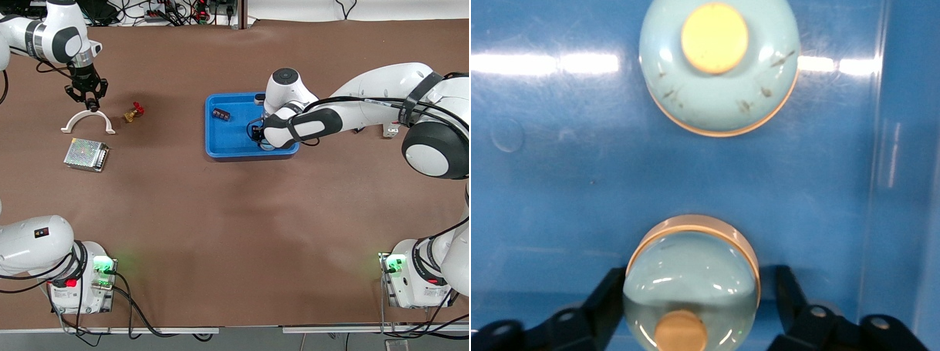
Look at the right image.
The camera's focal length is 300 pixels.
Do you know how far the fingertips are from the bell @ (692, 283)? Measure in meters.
0.054 meters away.
